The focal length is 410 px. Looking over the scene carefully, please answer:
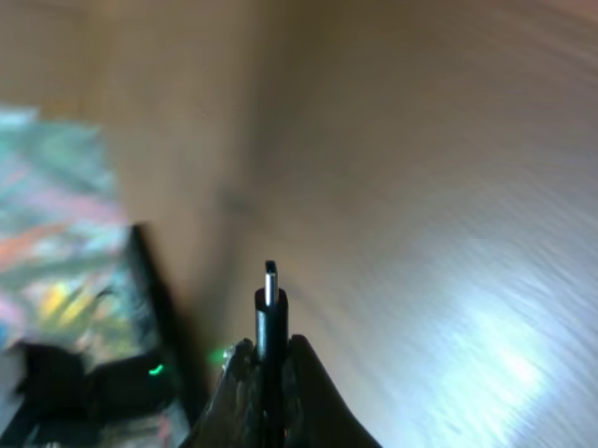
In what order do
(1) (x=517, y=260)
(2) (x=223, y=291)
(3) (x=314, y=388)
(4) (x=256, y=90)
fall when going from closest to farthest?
(3) (x=314, y=388), (1) (x=517, y=260), (4) (x=256, y=90), (2) (x=223, y=291)

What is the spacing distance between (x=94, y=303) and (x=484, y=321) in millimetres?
1202

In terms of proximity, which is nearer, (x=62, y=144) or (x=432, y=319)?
(x=432, y=319)

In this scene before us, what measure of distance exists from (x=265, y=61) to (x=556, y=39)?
0.604ft

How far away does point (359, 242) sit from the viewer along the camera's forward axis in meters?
0.226

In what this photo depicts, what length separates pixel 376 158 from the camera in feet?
0.702

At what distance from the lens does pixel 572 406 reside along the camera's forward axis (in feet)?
0.498

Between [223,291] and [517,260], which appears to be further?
[223,291]

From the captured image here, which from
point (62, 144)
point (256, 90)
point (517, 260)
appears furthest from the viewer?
point (62, 144)

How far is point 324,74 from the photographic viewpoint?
240mm

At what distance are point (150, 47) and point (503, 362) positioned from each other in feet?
1.557

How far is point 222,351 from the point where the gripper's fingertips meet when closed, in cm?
28.0

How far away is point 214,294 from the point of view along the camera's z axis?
0.363 meters

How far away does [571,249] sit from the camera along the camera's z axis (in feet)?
0.492

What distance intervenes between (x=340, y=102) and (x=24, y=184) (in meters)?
0.812

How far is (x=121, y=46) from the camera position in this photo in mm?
555

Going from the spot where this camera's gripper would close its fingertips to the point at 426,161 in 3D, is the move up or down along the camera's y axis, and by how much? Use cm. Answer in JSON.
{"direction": "up", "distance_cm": 6.3}

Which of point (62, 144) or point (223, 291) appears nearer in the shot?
point (223, 291)

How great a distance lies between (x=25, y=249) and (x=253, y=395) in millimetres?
1046

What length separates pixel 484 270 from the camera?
0.174m

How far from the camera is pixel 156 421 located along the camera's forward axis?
0.363 meters

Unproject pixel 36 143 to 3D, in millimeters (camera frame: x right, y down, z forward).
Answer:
(-512, -157, 740)

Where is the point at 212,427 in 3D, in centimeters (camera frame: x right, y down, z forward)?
(-1.3, 3.1, 6.1)

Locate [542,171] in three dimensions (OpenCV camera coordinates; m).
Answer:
(0.088, -0.019, 0.156)

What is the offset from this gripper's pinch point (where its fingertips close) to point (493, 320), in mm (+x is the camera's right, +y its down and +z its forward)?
(88, 5, 77)

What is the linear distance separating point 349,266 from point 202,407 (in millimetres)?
236

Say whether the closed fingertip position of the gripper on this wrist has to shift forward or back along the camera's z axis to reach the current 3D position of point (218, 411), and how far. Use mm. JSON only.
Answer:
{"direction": "back", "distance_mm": 30}
